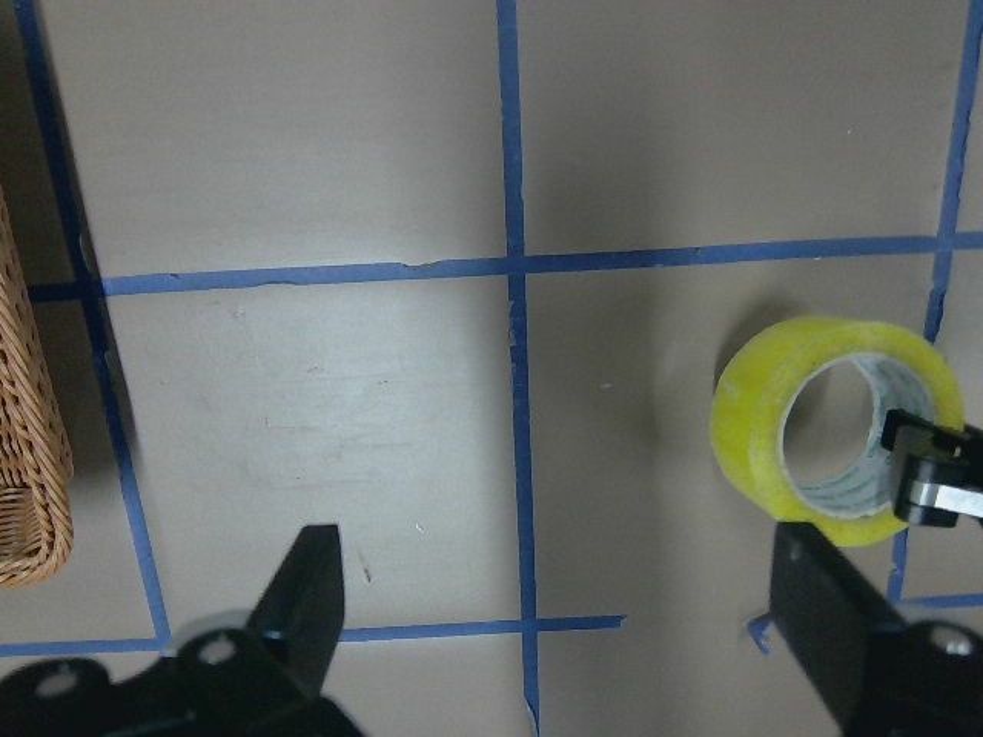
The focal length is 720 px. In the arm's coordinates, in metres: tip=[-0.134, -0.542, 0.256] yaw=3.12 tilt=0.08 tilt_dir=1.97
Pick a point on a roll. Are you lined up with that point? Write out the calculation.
Roll: pixel (910, 376)
Spot straight below the gripper: (518, 309)
Offset right in the picture ≈ 0.190 m
Offset up in the picture ≈ -0.024 m
Picture right, in the arm's axes = (cos(yaw), sin(yaw)) = (cos(3.12), sin(3.12)) = (-1.000, 0.022)
Picture up, in the arm's axes = (-sin(yaw), cos(yaw)) = (-0.022, -1.000)
Move = offset right × picture right + offset up × picture up = 0.190 × (-1.000, 0.022) + (-0.024) × (-0.022, -1.000) = (-0.189, 0.028) m
Goal = tip + move = (-0.134, -0.542) + (-0.189, 0.028) = (-0.323, -0.514) m
Length of the move = √((-0.189)² + 0.028²) = 0.191 m
Lined up (within 0.02 m)? 0.191 ≥ 0.02, so no
